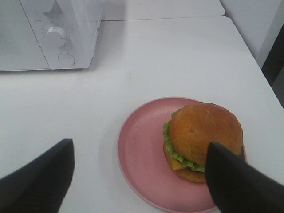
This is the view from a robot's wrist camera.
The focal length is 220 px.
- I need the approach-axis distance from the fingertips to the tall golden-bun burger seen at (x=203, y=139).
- 5.7in
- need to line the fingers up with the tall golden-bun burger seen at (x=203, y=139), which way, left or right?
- right
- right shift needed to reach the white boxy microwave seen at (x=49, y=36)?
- nope
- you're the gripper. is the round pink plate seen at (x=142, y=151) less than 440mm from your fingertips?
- yep
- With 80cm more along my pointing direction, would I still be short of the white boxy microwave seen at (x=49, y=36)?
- nope
